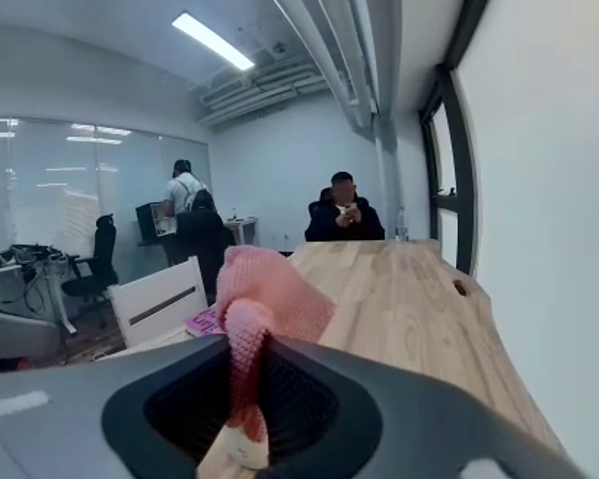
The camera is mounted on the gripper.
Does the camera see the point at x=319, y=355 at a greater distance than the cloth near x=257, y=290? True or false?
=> false
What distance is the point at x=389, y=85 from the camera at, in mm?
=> 1710 mm
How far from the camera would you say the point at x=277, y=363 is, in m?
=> 0.086 m
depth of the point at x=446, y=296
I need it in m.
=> 0.554 m
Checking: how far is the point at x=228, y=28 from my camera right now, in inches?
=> 76.0 in
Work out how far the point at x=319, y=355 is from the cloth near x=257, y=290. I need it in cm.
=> 5.0 cm
